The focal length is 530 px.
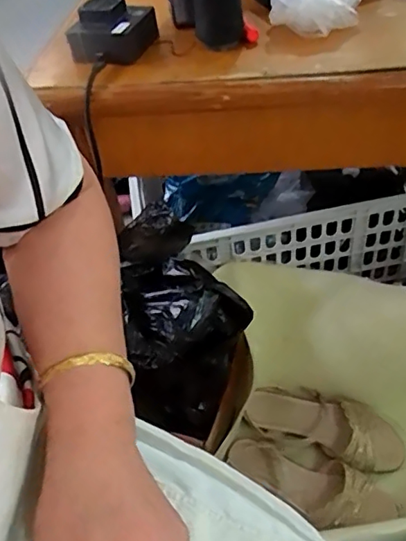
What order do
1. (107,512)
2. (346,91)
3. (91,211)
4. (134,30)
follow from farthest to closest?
1. (134,30)
2. (346,91)
3. (91,211)
4. (107,512)

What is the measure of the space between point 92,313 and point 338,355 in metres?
0.572

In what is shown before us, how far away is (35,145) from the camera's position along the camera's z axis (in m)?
0.326

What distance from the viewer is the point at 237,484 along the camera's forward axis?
38.8 centimetres

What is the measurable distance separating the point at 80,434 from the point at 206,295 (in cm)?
30.6

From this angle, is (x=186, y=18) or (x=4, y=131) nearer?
(x=4, y=131)

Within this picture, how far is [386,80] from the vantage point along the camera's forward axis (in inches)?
18.88

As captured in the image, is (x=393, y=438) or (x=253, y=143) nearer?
(x=253, y=143)

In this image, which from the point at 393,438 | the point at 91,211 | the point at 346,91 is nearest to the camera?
the point at 91,211

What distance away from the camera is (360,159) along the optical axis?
0.547 m

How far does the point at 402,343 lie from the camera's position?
2.605 ft

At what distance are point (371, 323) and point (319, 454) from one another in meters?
0.212

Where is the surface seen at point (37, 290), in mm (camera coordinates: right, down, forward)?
(-105, 12, 345)

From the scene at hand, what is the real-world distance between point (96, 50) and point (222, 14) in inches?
5.27

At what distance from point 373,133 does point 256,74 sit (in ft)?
0.431

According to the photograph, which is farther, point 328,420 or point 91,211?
point 328,420

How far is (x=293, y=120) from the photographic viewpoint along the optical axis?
530 mm

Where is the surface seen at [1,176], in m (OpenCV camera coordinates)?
(-0.118, -0.055, 0.315)

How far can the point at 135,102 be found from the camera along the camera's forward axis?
51.5 centimetres

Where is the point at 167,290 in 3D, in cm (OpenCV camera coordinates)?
(-4.1, 2.3, 62.0)

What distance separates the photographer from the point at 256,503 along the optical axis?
1.225 feet

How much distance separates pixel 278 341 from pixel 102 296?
54.2cm

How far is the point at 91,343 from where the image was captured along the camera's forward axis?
33.9 centimetres
